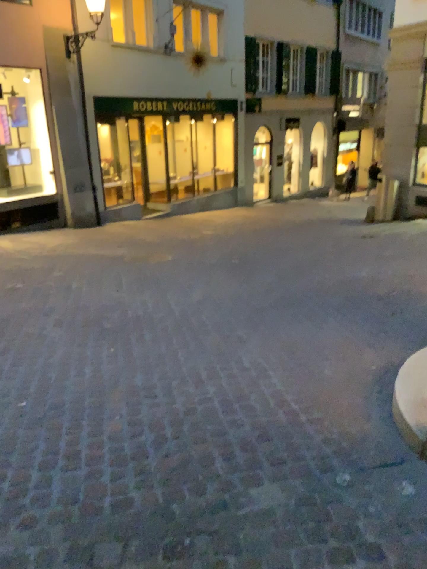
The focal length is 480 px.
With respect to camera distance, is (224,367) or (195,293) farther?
(195,293)

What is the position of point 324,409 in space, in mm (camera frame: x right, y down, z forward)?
(636, 741, 2701)

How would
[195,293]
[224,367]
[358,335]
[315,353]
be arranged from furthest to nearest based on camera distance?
[195,293], [358,335], [315,353], [224,367]

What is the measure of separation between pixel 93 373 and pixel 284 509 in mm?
1622

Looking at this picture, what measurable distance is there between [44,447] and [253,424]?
3.46 feet

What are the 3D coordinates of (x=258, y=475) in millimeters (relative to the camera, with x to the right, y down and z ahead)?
(201, 873, 2107)

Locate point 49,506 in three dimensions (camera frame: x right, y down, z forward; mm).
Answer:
(-662, 925, 1928)

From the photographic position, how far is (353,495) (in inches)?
77.9

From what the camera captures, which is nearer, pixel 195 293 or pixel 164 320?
pixel 164 320

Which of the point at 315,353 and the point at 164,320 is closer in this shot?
the point at 315,353

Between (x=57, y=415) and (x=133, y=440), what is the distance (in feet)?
1.65

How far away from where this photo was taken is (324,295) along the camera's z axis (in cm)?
470

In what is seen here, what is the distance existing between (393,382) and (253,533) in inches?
51.5

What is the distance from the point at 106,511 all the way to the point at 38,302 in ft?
9.72

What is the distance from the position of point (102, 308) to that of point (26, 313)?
649 millimetres

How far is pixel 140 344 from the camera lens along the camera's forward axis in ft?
11.6

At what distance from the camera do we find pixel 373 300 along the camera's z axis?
4543 millimetres

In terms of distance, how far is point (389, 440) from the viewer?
2.42m

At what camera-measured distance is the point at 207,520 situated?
6.03 feet

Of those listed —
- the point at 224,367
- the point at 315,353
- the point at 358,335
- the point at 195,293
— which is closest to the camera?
the point at 224,367

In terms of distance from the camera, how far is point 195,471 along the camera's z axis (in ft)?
7.02

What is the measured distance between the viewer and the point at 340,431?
2.49m

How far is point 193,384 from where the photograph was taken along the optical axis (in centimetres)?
294
